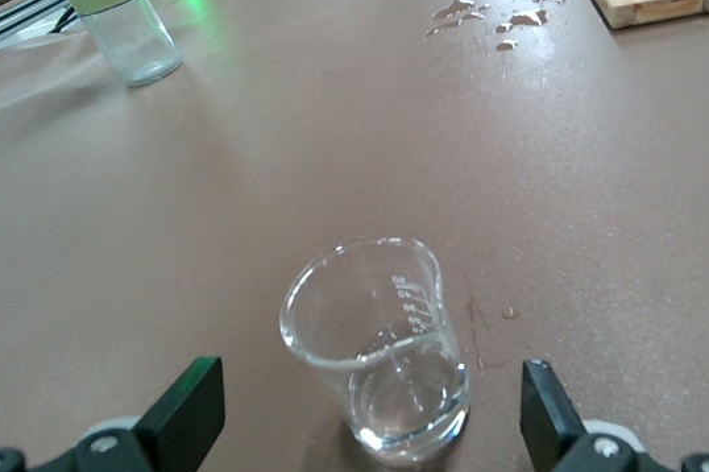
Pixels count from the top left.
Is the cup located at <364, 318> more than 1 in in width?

Yep.

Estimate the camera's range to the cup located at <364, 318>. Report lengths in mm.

About 216 mm.

